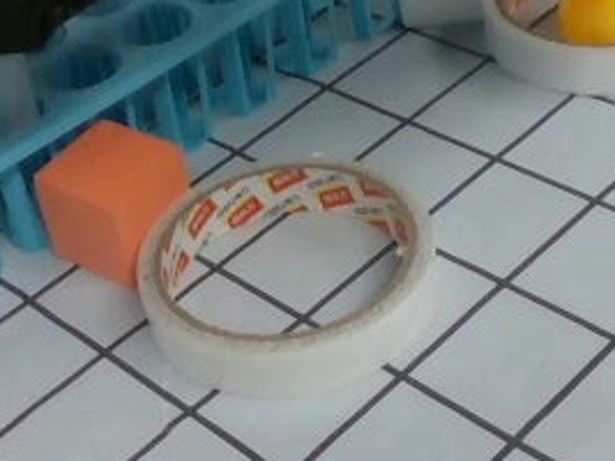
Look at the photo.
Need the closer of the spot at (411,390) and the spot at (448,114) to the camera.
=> Should be the spot at (411,390).
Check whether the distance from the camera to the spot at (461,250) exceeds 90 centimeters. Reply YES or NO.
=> NO.
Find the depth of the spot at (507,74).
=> Roughly 52.0 centimeters.
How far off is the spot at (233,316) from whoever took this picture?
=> 43.7 centimeters.
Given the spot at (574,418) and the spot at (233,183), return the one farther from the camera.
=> Looks like the spot at (233,183).
